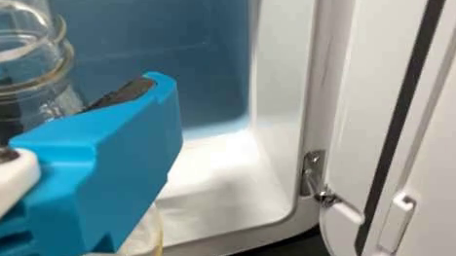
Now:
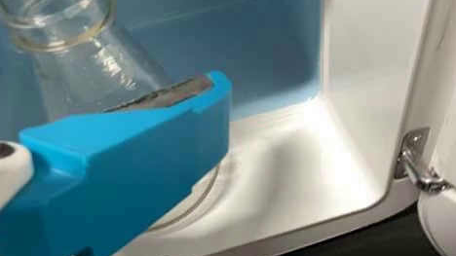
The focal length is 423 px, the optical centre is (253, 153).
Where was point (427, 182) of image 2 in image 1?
[321, 194]
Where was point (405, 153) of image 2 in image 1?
[307, 171]
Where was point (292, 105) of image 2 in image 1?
[227, 134]
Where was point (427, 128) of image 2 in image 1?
[323, 150]
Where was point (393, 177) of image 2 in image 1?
[299, 194]
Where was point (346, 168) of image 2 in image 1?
[265, 188]
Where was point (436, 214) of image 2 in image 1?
[330, 226]
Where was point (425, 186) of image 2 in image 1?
[321, 198]
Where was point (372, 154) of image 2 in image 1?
[284, 173]
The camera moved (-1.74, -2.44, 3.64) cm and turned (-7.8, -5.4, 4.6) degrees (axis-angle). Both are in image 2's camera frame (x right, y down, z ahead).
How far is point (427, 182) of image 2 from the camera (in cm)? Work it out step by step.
Same point in image 1: (321, 194)
Lens distortion: small
Corrected for the turn = (321, 194) rotated by (7.8, 5.4, -4.6) degrees = (363, 129)
Parallax in x = 363 − 427 = -64 px
Pixels from centre = 363 − 253 = 110 px
Depth = (focal length × move right − pixels from centre × move ahead) / parallax = (423 × (-1.74) − 110 × 3.64) / (-64) = (-736.02 − 400.4) / (-64) = -1136.42 / (-64) = 17.8 cm
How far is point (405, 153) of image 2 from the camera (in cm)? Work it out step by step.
Same point in image 1: (307, 171)
Lens distortion: small
Corrected for the turn = (307, 171) rotated by (7.8, 5.4, -4.6) degrees = (347, 107)
Parallax in x = 347 − 405 = -58 px
Pixels from centre = 347 − 253 = 94 px
Depth = (focal length × move right − pixels from centre × move ahead) / parallax = (423 × (-1.74) − 94 × 3.64) / (-58) = (-736.02 − 342.16) / (-58) = -1078.18 / (-58) = 18.6 cm
